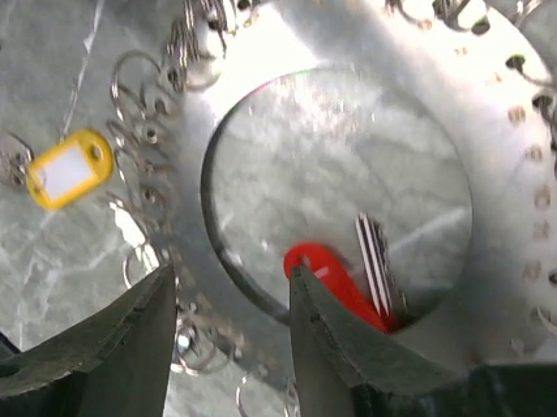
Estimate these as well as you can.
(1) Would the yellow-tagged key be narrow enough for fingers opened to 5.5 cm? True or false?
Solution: true
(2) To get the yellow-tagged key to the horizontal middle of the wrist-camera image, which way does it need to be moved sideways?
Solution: right
